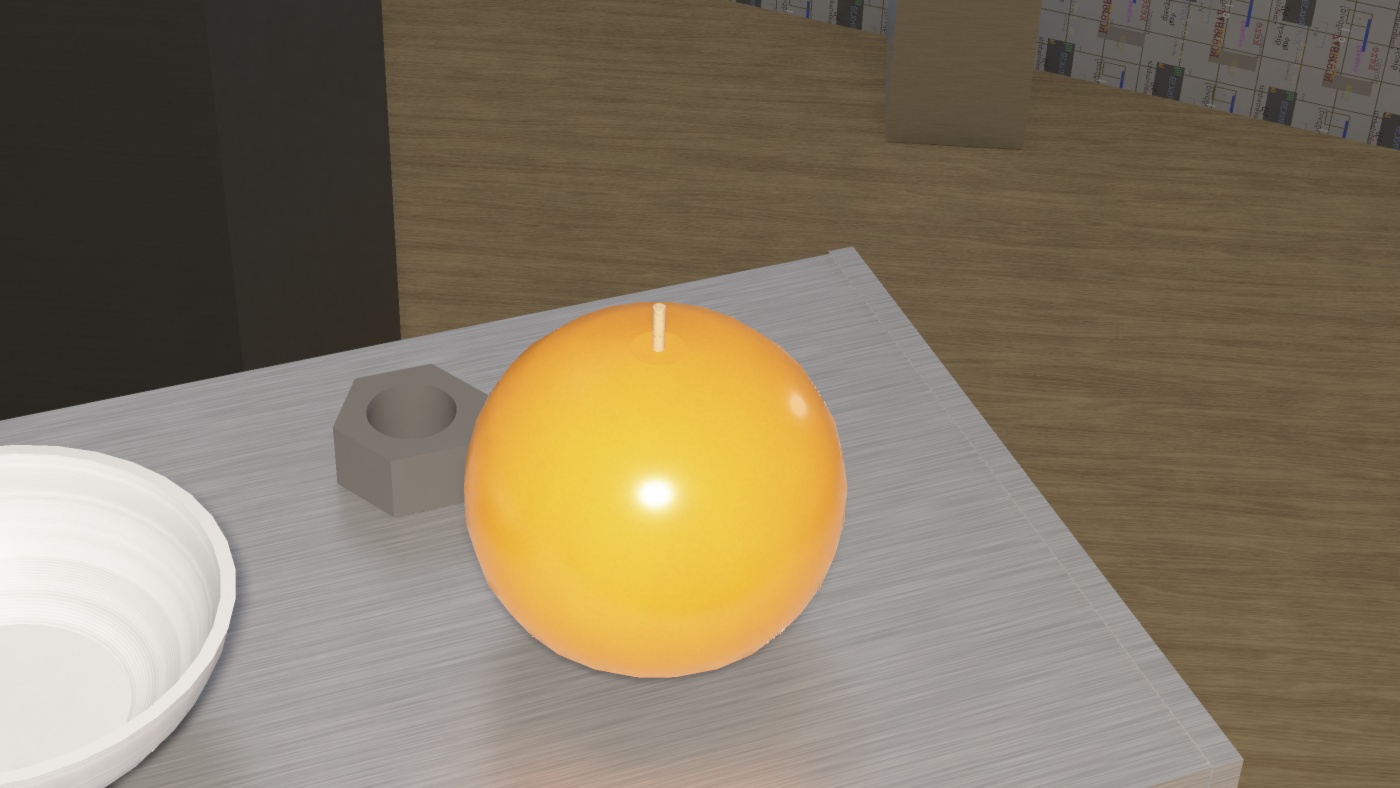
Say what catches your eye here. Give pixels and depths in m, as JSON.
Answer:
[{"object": "nut", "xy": [406, 439], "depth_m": 0.553}]

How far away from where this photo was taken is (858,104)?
3381 millimetres

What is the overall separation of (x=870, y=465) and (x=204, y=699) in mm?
165

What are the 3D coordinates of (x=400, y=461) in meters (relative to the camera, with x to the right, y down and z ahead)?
(-0.067, 0.015, 0.548)

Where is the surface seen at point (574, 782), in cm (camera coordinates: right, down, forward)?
(-2.5, 7.9, 49.5)

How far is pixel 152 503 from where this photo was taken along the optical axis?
51.4 centimetres

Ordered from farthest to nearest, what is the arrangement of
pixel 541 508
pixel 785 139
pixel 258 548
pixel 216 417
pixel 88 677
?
pixel 785 139 → pixel 216 417 → pixel 258 548 → pixel 88 677 → pixel 541 508

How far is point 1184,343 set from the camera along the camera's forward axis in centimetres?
296.0

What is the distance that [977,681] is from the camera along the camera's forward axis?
0.521 m

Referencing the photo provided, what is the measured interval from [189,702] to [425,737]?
0.054m

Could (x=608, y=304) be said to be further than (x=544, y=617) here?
Yes

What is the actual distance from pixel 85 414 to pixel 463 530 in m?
0.101

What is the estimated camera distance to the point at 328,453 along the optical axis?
0.575 meters

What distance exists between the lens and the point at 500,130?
3.301m

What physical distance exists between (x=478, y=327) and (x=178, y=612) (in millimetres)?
135

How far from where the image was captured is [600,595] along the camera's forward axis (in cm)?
47.8

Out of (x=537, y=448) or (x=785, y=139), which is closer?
(x=537, y=448)

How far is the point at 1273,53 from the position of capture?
331.5cm
